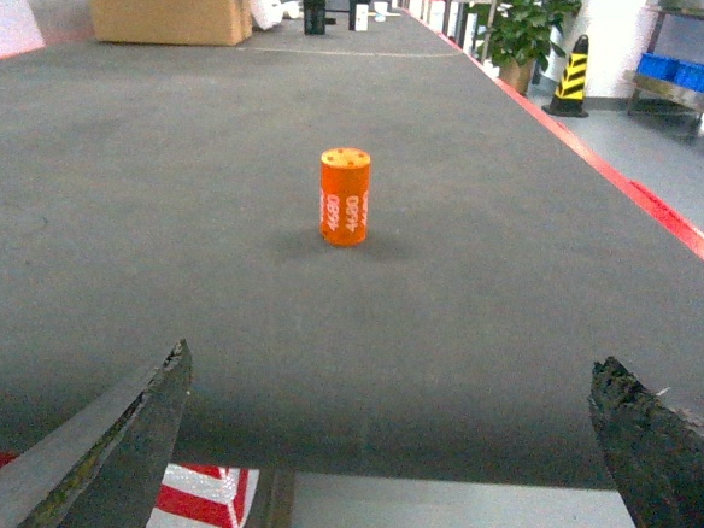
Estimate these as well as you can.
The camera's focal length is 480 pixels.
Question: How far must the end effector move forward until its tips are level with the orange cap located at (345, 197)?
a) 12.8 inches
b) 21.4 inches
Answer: a)

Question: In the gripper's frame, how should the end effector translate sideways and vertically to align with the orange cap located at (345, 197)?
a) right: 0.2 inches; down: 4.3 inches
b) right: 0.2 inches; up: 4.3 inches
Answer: a)

